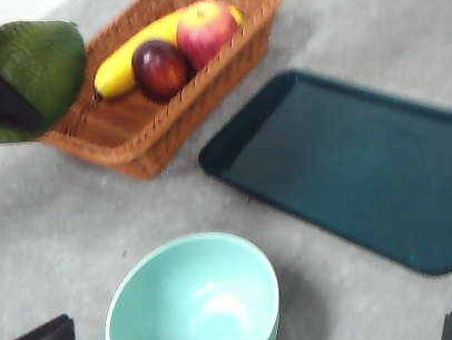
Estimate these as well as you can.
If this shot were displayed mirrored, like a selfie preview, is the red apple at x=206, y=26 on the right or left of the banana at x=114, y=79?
Left.
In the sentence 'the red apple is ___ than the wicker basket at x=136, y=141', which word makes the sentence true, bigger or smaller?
Smaller.
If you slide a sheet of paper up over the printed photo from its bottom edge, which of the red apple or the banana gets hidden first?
The banana.
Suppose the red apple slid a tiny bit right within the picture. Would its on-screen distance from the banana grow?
Yes.
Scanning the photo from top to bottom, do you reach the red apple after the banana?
No.
